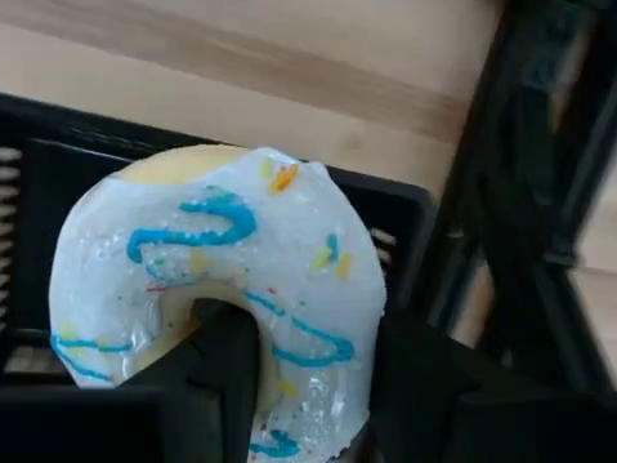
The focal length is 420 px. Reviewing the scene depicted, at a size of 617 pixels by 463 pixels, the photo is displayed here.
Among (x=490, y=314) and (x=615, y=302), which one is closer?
(x=490, y=314)

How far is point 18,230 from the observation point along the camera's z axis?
15.6cm

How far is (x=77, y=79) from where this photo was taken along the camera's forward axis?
150 mm

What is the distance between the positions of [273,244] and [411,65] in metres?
0.148

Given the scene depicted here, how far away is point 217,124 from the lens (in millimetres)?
172

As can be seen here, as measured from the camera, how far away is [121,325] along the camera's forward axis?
8.5 centimetres

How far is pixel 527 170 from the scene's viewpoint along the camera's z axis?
0.181 meters

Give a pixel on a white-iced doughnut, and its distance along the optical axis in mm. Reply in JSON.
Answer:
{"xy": [231, 263], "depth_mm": 79}

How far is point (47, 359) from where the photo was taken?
0.559ft

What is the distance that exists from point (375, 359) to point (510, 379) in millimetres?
28

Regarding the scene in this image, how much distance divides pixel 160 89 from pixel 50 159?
5.0cm

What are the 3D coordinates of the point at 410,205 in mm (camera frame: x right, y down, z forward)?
(35, -9, 150)

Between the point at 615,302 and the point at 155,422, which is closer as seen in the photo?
the point at 155,422

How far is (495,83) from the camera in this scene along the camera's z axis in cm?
20.1

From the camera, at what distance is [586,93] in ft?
0.687

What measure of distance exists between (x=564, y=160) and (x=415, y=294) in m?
0.097

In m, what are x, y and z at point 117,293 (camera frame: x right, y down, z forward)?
(-0.039, 0.013, 0.082)

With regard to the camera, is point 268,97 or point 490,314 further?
point 490,314
